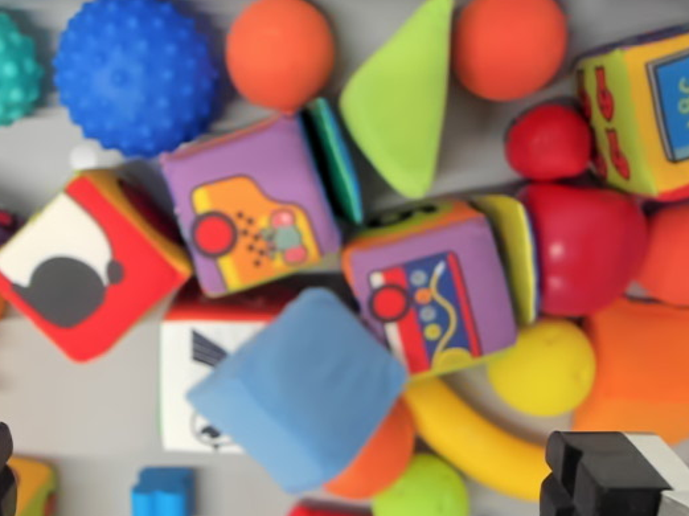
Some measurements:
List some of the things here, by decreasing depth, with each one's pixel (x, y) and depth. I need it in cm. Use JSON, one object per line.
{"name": "yellow plastic toy", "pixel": [492, 457], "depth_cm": 42.3}
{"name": "orange ball", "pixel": [388, 454], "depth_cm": 39.9}
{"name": "yellow ball", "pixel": [550, 368], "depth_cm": 39.4}
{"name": "red toy apple", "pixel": [591, 242], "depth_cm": 36.2}
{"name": "colorful fabric cube", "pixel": [431, 282], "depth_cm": 35.8}
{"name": "colorful fabric cube", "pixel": [253, 209], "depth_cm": 34.5}
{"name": "blue fabric block", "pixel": [303, 397], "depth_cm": 32.7}

